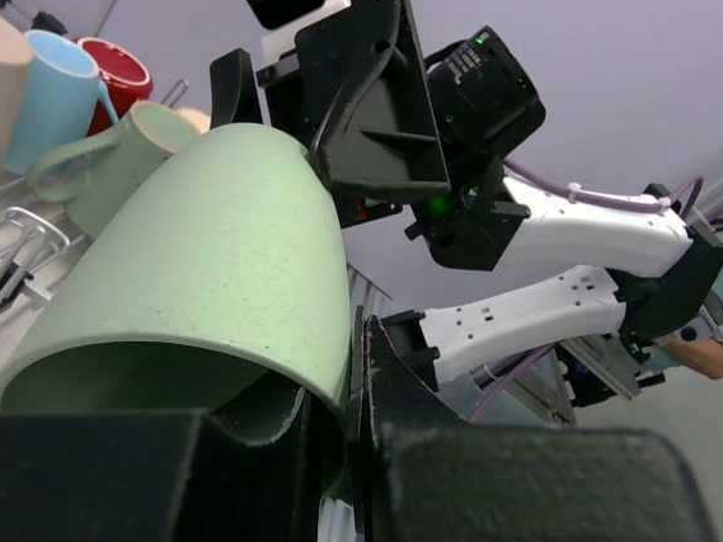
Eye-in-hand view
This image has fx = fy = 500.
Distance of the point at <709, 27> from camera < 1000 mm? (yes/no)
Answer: Yes
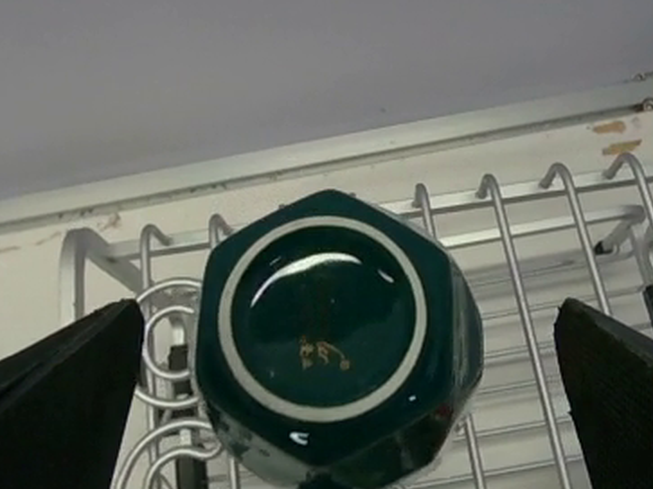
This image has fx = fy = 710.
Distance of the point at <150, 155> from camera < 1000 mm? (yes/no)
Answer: Yes
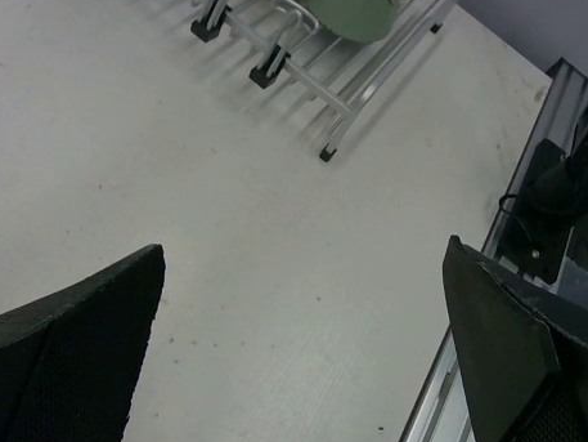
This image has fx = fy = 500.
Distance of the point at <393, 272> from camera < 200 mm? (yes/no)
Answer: No
